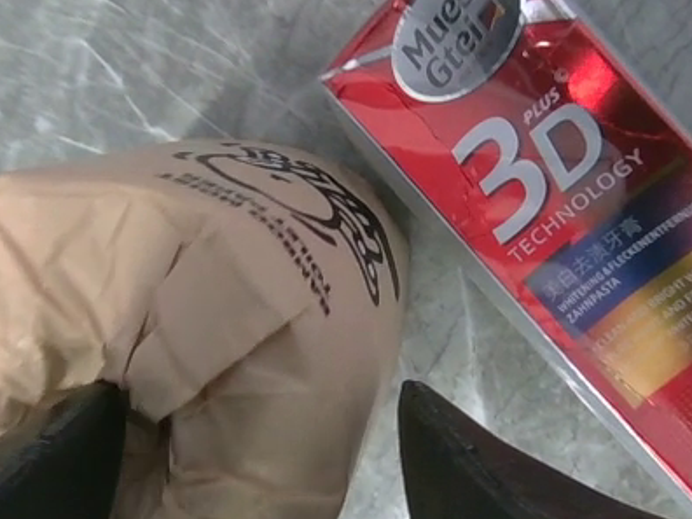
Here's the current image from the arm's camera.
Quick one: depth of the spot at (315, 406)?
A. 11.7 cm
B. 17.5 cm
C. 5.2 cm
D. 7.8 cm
A
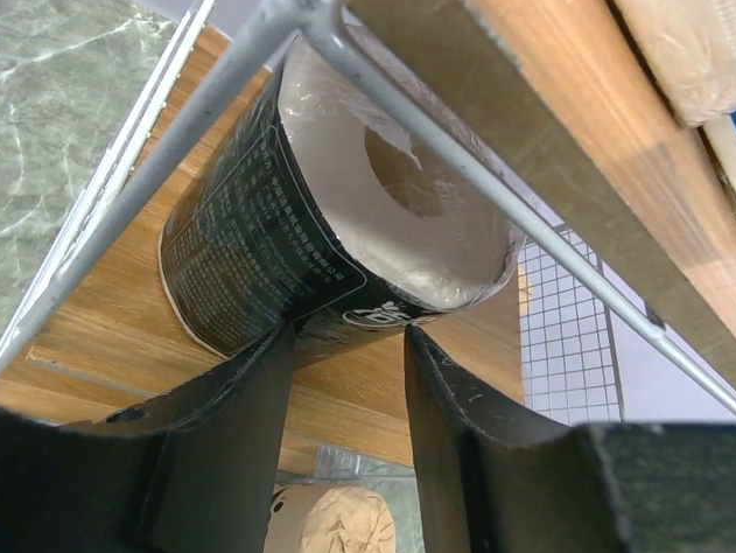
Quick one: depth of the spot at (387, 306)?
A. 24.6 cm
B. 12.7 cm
B
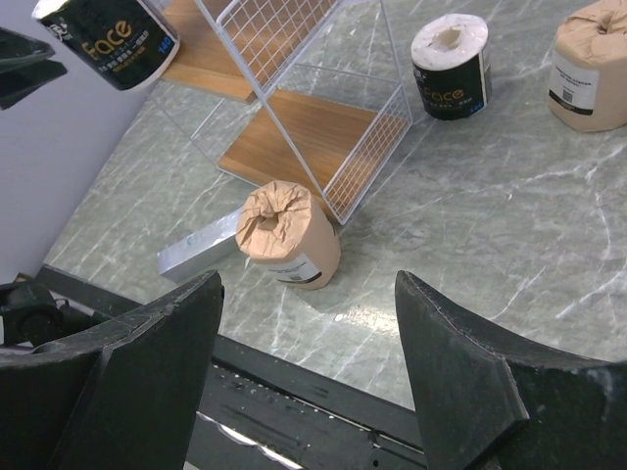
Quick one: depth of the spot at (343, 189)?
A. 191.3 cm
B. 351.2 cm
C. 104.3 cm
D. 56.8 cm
D
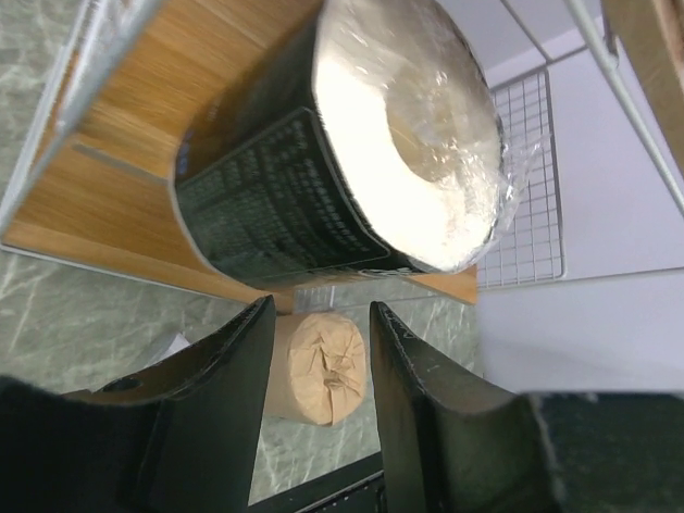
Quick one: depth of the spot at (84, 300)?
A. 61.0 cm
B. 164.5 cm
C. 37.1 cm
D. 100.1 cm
C
